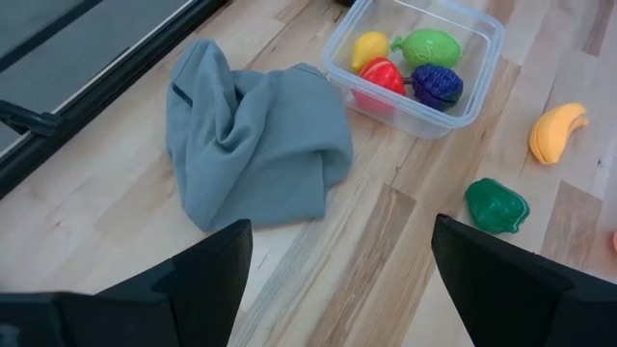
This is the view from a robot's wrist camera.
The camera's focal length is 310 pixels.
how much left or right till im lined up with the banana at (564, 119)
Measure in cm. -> Right by 27.7 cm
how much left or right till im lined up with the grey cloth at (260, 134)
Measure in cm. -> Left by 5.8 cm
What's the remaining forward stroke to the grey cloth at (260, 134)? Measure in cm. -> 19.0 cm
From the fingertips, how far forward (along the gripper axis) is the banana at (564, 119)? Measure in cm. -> 25.8 cm
